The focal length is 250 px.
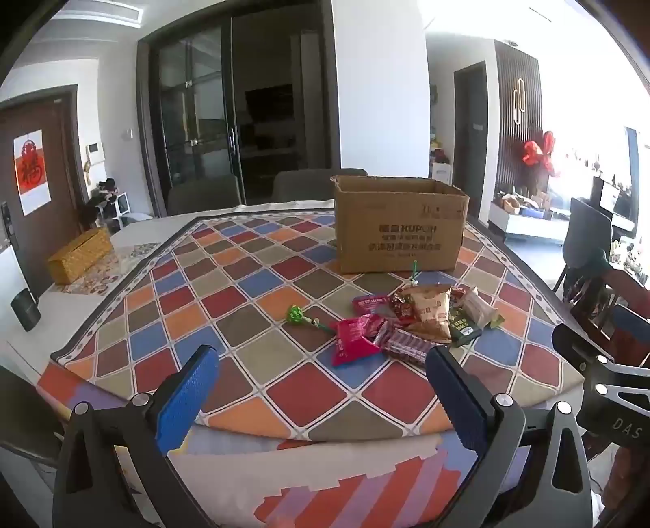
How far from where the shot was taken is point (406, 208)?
14.73 inches

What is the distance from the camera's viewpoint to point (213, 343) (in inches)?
12.45

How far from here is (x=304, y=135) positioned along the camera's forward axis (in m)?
1.59

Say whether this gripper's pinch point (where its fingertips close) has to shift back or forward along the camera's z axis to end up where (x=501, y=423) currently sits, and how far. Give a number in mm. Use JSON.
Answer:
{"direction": "back", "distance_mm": 80}

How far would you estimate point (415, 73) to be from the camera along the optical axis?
1111mm

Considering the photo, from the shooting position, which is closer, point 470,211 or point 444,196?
point 444,196

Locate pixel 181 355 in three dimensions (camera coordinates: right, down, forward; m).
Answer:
(-0.193, 0.110, 0.293)

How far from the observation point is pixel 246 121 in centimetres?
181.1

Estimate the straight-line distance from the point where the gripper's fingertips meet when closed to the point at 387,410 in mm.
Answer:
153

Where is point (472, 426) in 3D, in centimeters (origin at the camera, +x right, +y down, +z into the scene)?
(5.0, 5.0, 6.0)

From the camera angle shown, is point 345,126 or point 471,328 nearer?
point 471,328

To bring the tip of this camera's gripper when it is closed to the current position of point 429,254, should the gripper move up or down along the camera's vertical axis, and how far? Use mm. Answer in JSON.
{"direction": "up", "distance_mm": 75}

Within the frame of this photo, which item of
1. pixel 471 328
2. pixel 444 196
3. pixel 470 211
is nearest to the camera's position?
pixel 471 328

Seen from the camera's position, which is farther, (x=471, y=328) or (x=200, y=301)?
(x=200, y=301)

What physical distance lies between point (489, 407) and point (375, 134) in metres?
1.64

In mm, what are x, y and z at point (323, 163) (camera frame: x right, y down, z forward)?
(9, -787, 1620)

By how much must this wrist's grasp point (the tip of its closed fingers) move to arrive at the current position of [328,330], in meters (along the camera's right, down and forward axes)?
(0.009, 0.039, 0.201)

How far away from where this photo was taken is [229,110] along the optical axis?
1383 millimetres

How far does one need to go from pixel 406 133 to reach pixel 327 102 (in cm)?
54.5

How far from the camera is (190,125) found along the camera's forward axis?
145.5 cm

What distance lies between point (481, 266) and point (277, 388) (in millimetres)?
454

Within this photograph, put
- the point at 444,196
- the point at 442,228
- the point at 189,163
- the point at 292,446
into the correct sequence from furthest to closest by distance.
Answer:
the point at 189,163 → the point at 442,228 → the point at 444,196 → the point at 292,446

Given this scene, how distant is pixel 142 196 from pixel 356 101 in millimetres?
1813

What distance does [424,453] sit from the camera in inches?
6.92

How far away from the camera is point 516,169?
1910 millimetres

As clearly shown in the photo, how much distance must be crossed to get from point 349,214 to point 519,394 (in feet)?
1.16

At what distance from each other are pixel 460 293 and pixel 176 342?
440mm
